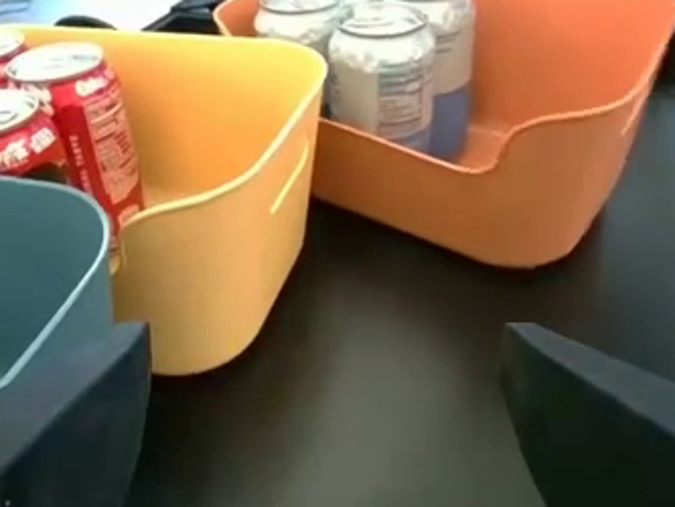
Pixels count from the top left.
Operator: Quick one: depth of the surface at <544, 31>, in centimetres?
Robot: 48
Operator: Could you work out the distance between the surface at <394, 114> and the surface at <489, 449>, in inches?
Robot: 8
